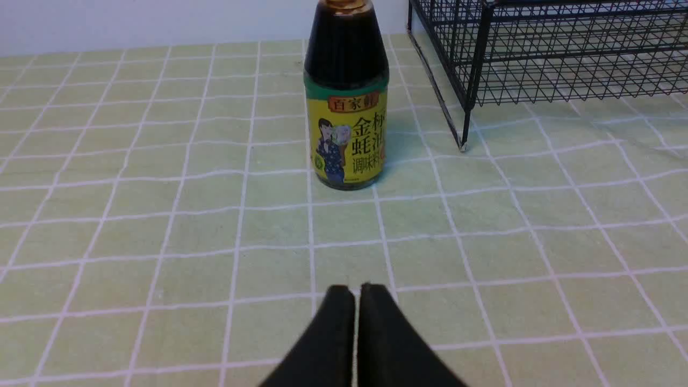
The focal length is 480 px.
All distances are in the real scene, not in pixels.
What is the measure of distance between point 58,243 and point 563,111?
16.77 inches

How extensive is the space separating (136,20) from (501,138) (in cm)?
40.4

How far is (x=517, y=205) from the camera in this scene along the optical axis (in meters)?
0.354

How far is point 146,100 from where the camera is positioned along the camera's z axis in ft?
1.532

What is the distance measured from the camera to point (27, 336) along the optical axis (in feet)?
0.906

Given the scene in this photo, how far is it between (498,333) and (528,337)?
0.054 feet

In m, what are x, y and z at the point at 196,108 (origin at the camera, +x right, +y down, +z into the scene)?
(-0.139, -0.085, 0.455)

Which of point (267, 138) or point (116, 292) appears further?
point (267, 138)

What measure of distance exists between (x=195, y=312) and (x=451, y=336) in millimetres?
149

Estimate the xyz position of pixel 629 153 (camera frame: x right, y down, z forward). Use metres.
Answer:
(0.232, -0.038, 0.400)

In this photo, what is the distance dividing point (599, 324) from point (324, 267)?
0.542ft

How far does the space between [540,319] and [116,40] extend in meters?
0.513

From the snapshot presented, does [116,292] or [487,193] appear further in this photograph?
[487,193]

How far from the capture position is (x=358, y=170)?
1.163 feet

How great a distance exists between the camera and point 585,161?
15.43 inches

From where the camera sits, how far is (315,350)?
0.277 feet

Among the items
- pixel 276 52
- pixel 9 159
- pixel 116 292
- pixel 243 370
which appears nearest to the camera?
pixel 243 370

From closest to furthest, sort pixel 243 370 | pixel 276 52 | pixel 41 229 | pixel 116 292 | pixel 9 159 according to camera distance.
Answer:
1. pixel 243 370
2. pixel 116 292
3. pixel 41 229
4. pixel 9 159
5. pixel 276 52

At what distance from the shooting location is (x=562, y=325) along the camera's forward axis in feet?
0.918

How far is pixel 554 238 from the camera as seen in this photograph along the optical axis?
0.330 m

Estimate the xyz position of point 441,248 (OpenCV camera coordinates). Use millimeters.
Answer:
(64, 33, 325)

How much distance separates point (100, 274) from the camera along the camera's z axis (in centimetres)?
30.8

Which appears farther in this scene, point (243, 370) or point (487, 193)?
point (487, 193)
